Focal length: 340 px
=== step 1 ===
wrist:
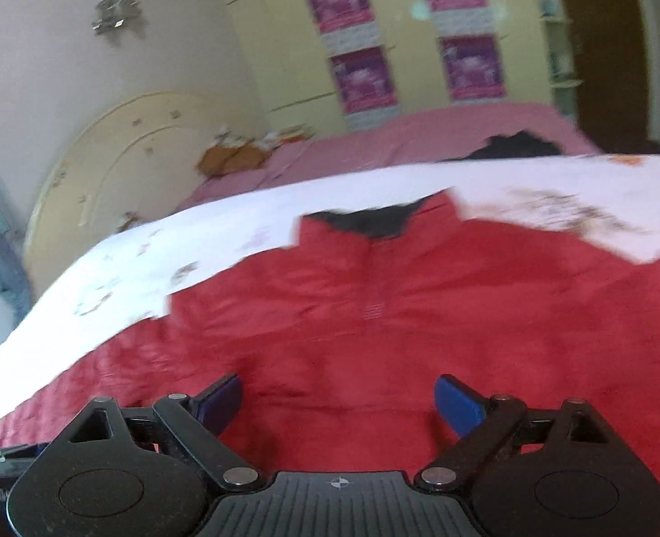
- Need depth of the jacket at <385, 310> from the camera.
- 258 mm or so.
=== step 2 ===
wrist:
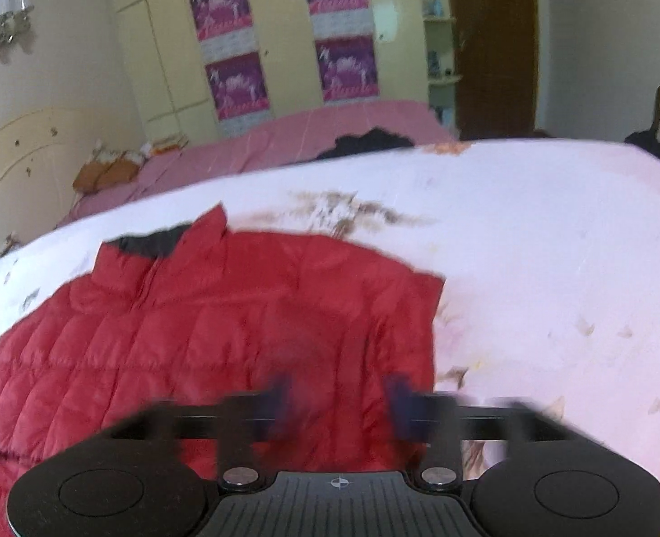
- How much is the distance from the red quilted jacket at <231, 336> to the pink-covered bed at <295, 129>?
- Looks like 1463 mm.
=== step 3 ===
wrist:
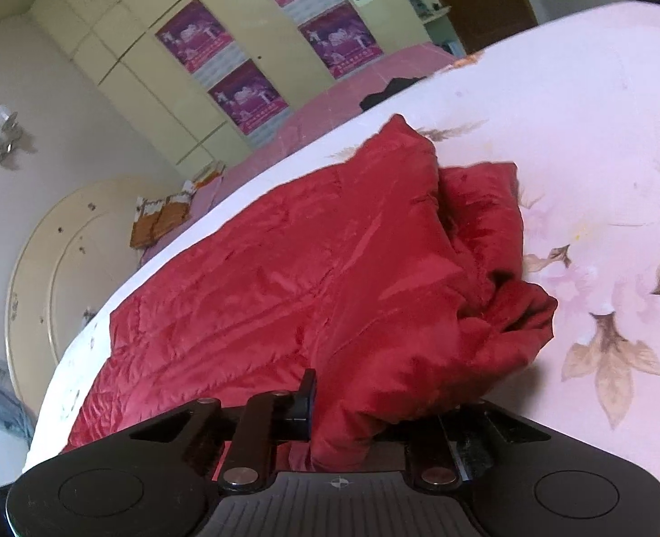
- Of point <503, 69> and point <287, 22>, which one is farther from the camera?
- Farther: point <287, 22>
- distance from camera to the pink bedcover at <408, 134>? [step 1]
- 1427 mm, roughly.
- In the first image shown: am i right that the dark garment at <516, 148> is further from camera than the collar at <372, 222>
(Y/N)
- Y
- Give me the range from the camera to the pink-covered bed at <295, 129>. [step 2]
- About 1526 mm.
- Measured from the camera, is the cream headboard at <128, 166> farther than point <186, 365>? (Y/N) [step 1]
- Y
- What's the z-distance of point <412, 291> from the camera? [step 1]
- Approximately 263 mm.
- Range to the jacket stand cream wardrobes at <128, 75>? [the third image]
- The depth is 1783 mm.
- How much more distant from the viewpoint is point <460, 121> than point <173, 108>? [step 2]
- 531 mm behind.
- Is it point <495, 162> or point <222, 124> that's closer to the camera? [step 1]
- Point <495, 162> is in front.
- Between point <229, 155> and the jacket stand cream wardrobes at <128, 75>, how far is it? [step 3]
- Just about 1014 mm.
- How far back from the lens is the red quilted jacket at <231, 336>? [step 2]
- Estimated at 253 mm.
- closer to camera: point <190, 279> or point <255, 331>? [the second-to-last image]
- I'd say point <255, 331>.
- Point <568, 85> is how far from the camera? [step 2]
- I'd say 1986 mm.
